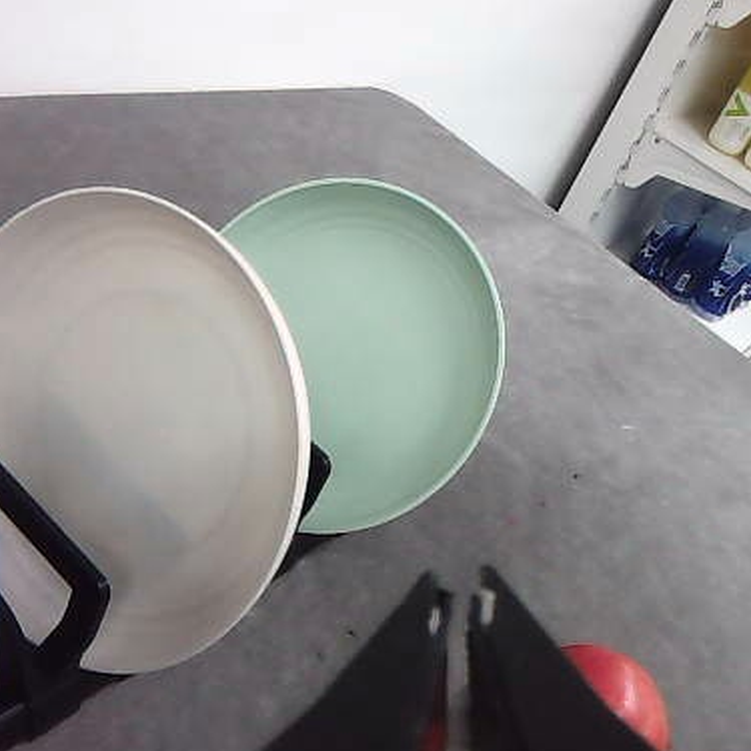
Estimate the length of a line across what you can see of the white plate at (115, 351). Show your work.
Real size ≈ 19.8 cm
Edge pixels: (38, 205), (243, 611)
Apparent size = √((243 - 38)² + (611 - 205)²) = 455 px
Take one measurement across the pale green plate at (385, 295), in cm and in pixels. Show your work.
Real size ≈ 19.4 cm
Edge pixels: (338, 179), (423, 500)
Apparent size = √((423 - 338)² + (500 - 179)²) = 332 px
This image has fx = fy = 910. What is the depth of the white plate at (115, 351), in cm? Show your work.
Distance from the camera = focal length × real size / apparent size = 910 × 19.8 / 455 = 39.6 cm
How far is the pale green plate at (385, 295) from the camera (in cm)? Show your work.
Distance from the camera = focal length × real size / apparent size = 910 × 19.4 / 332 = 53.2 cm
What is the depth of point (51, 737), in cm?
39.1
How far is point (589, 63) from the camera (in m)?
1.54
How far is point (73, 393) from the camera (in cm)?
42.6
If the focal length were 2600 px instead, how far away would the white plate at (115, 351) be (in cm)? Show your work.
Distance from the camera = focal length × real size / apparent size = 2600 × 19.8 / 455 = 113.1 cm
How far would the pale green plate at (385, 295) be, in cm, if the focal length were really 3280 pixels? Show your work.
Distance from the camera = focal length × real size / apparent size = 3280 × 19.4 / 332 = 191.7 cm
